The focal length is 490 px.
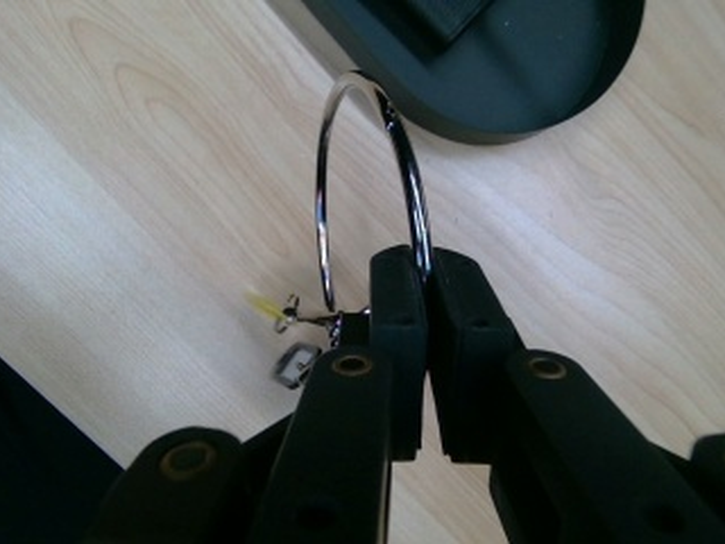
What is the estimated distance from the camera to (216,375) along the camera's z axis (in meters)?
0.258

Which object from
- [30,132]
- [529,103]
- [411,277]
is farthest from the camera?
[529,103]

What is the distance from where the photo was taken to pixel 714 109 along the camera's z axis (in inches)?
11.34

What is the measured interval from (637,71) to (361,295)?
209 mm

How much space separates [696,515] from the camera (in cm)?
4.6

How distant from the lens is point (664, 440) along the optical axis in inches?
11.47

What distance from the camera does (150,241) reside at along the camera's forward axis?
0.252 metres

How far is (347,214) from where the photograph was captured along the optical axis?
0.264 m

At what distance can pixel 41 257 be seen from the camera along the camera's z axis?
0.808 ft

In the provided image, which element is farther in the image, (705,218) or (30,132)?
(705,218)

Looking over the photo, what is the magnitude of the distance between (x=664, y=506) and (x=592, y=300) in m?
0.257

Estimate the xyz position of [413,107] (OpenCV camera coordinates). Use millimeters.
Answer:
(26, -83, 247)

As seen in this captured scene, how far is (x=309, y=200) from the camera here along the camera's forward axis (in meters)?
0.261

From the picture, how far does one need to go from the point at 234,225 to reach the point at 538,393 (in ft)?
0.702

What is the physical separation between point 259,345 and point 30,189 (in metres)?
0.135

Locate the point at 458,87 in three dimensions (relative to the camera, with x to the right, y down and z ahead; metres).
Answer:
(0.053, -0.101, 0.267)

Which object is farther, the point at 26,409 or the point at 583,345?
the point at 583,345
